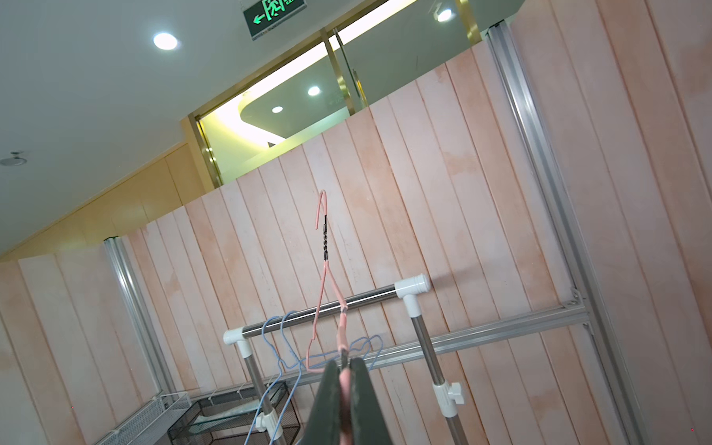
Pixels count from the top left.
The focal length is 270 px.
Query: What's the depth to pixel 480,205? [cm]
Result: It's roughly 61.3 cm from the lens.
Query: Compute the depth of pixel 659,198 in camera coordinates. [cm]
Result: 37.6 cm, roughly.
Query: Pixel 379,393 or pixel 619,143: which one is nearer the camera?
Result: Pixel 619,143, it seems.
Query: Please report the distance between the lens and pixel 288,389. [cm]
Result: It's roughly 74.9 cm from the lens.
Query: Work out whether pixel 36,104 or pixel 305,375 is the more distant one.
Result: It's pixel 36,104.
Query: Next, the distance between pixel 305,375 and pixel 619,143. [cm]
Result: I get 82.9 cm.
